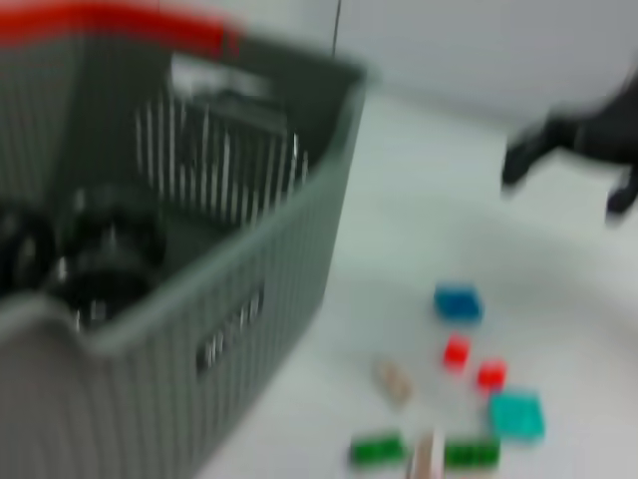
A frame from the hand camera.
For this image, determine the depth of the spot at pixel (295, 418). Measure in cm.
Around 38.6 centimeters.
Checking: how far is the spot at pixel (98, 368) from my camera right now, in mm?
213 millimeters.
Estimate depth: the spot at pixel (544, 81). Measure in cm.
Roughly 82.6 centimeters.
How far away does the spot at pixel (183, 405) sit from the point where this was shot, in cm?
Depth: 28.5 centimeters.
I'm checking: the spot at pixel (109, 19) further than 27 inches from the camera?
No
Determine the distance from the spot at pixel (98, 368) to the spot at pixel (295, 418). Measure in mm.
I get 196 millimeters.
